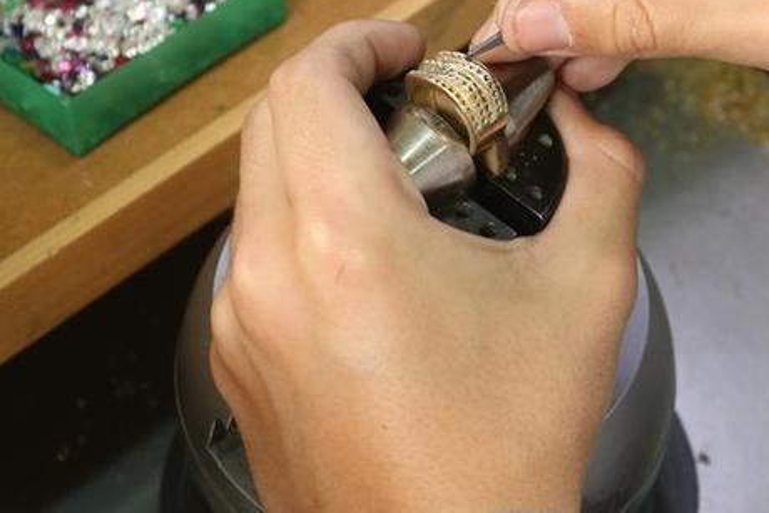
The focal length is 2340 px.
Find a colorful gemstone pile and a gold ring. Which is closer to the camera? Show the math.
Colorful gemstone pile: at (89, 4), depth: about 60.0 cm
Gold ring: at (462, 96), depth: about 49.2 cm
Compare the depths: 49.2 < 60.0
Answer: gold ring
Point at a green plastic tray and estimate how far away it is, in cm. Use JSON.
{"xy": [137, 72], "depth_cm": 56.3}
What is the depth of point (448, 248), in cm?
46.1
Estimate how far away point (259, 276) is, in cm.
46.5
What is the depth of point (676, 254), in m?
0.652
